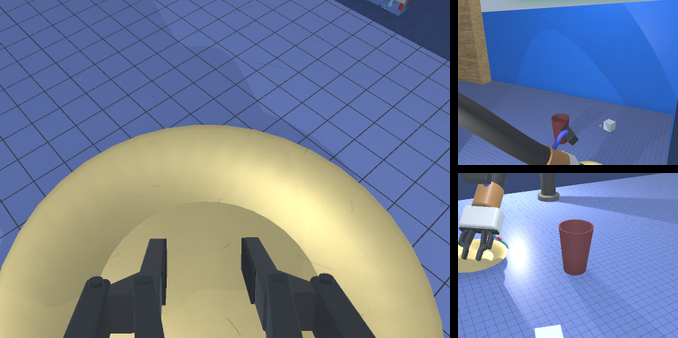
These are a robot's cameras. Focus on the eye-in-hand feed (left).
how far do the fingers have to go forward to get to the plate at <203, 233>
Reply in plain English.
14 millimeters or so.
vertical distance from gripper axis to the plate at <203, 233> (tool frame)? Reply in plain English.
Target offset 2 millimeters up.
